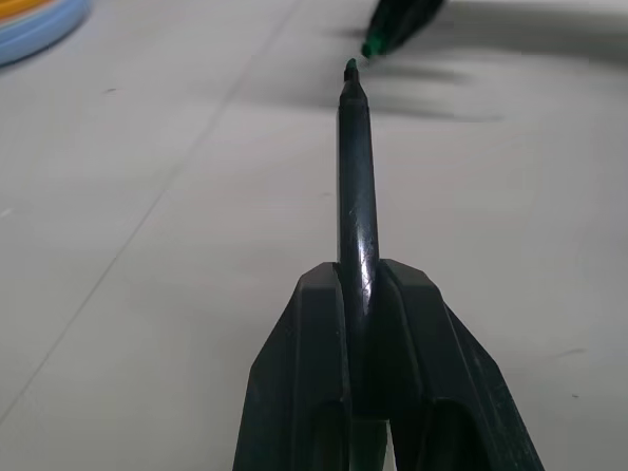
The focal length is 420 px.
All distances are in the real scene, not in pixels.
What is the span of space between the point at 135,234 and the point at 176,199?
3.3 cm

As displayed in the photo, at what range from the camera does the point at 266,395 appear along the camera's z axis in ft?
0.199

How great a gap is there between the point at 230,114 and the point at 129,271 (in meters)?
0.138

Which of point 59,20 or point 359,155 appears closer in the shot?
point 359,155

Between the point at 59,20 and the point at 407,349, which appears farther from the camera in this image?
the point at 59,20

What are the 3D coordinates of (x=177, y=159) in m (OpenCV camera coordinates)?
(-0.093, -0.051, 0.286)

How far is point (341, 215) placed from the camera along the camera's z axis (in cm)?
9.8

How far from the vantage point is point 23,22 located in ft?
1.315

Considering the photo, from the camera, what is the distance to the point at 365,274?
0.088 metres

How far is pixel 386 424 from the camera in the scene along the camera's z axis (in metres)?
0.076

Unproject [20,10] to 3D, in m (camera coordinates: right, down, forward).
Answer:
(-0.279, -0.214, 0.398)

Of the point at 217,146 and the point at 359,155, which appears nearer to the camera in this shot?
the point at 359,155

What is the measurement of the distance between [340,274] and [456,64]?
250 mm

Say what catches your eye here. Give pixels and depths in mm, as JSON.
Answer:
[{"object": "marker", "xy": [355, 188], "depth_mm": 99}]

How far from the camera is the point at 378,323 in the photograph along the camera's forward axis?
0.081 metres

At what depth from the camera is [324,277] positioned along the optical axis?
0.083 m

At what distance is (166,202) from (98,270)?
57 mm

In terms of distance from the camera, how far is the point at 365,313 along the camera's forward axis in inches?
3.29
